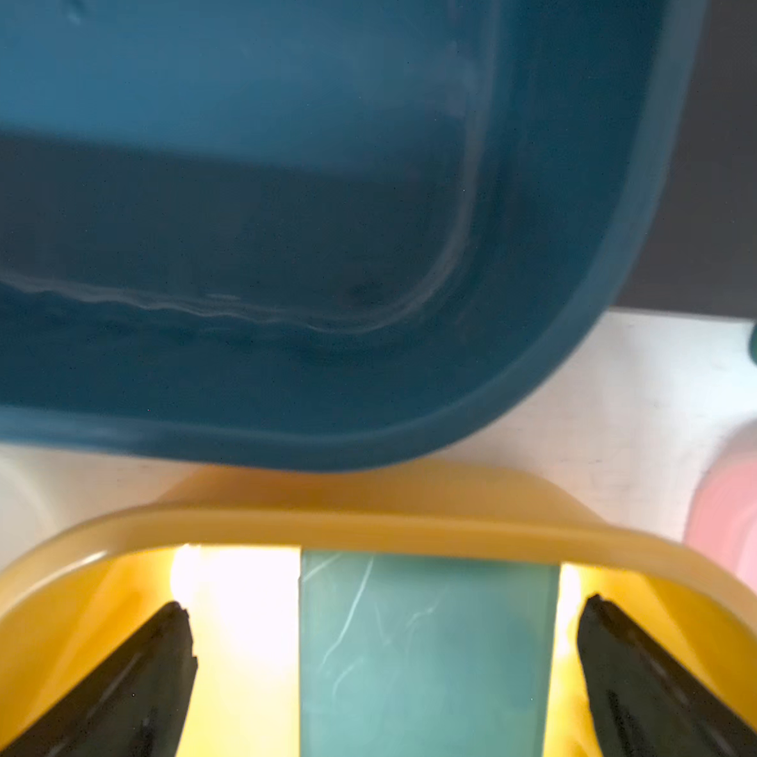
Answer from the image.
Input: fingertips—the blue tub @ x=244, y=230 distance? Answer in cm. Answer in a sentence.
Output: It's 9.9 centimeters.
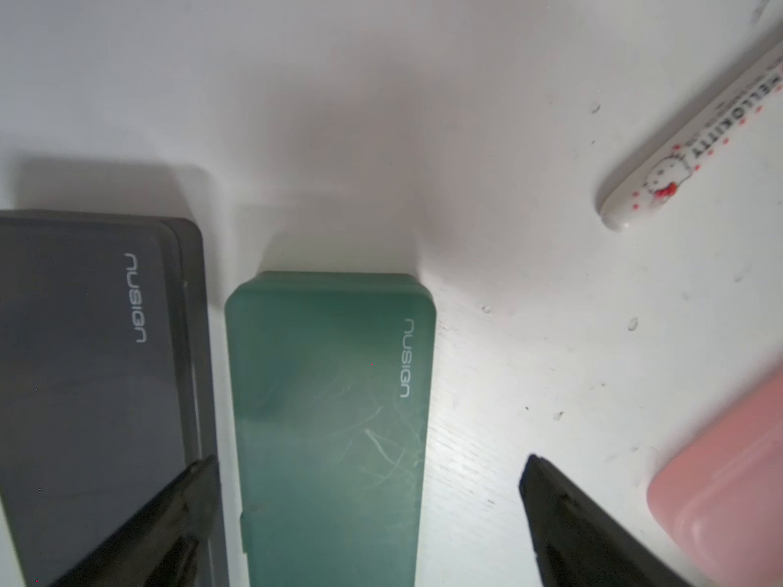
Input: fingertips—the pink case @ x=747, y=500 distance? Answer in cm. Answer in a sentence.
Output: It's 17.8 centimeters.
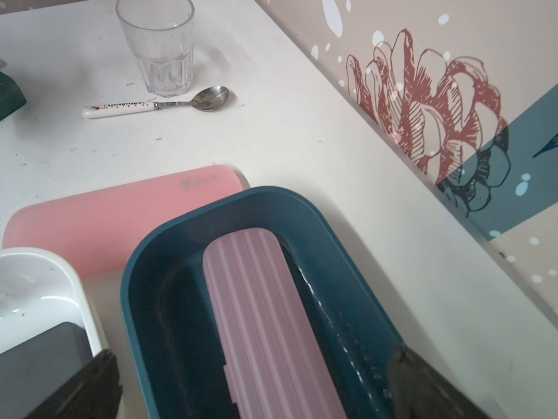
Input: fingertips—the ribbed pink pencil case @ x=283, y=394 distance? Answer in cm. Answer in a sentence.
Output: It's 13.8 centimeters.
